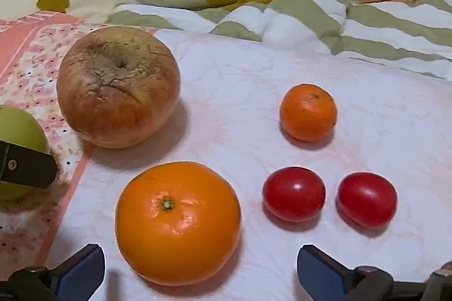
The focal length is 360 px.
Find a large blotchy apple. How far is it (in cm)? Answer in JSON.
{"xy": [118, 88], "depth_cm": 17.3}
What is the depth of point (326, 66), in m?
0.26
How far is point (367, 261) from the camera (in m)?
0.17
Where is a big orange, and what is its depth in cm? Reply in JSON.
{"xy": [179, 215], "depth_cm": 14.7}
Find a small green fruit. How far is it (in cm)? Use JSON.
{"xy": [4, 122], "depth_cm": 17.2}
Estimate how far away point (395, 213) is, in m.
0.19
